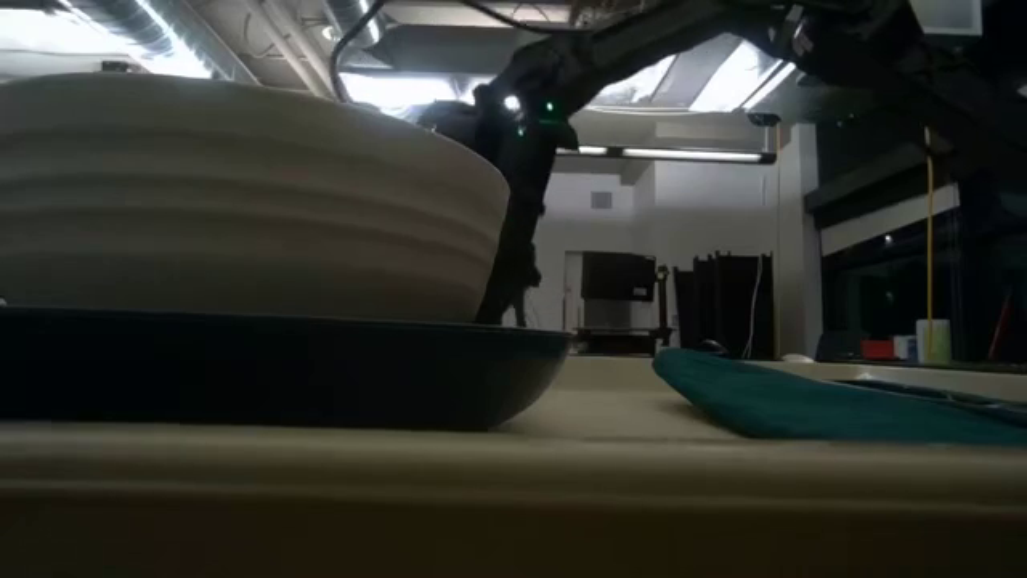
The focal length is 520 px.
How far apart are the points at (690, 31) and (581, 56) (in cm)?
9.6
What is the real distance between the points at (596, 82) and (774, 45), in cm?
16.9
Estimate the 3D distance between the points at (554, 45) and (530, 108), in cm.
5.7
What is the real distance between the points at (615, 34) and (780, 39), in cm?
15.7
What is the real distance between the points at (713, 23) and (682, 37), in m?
0.027
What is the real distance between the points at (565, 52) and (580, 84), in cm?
3.1
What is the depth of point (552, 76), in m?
0.463
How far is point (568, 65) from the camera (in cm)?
46.3
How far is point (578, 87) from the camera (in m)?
0.471
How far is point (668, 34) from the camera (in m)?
0.455
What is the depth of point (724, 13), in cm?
44.7
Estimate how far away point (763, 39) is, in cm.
48.1
